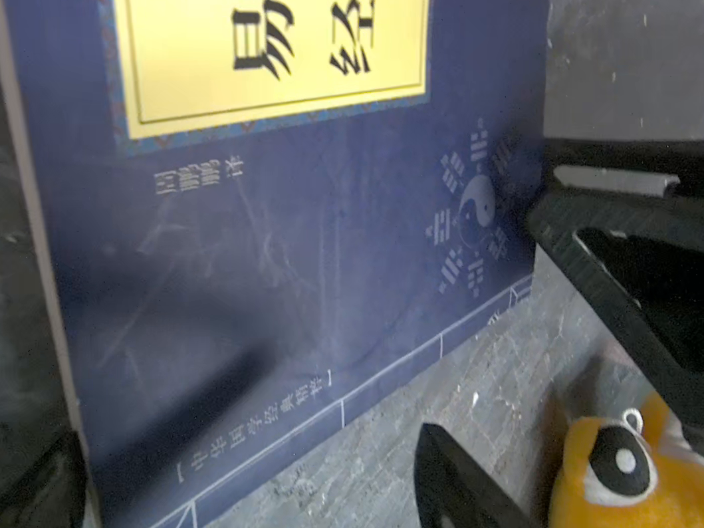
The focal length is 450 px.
What distance is the yellow cover label @ x=270, y=33 from the camera at? Round it. Reply in plain English. Looks like 9 cm.
Which is more close to camera, the point at x=658, y=175 or the navy book @ x=277, y=253? Reply in plain English. That's the navy book @ x=277, y=253.
What's the depth of the point at x=586, y=280 in this frame? Round it. Reply in plain English. Maybe 17 cm.
From where the camera stands, is the point at x=211, y=447 or the point at x=392, y=270 closer? Reply in plain English. The point at x=211, y=447 is the nearer one.
Can you see whether the point at x=465, y=527 or the point at x=454, y=98 is farther from the camera? Reply in plain English. The point at x=454, y=98, I'd say.
I'd like the distance from the camera to the point at x=218, y=4. Round it. Reply in plain English. Roughly 8 cm.
How long would a straight line from the yellow cover label @ x=270, y=33 to the navy book @ x=277, y=253 be? Round it. Reply in plain English. About 5 cm, straight-line.
Please determine how far apart the point at x=454, y=98 and the point at x=586, y=280 are. Round it. Reply in plain English. It's about 8 cm.
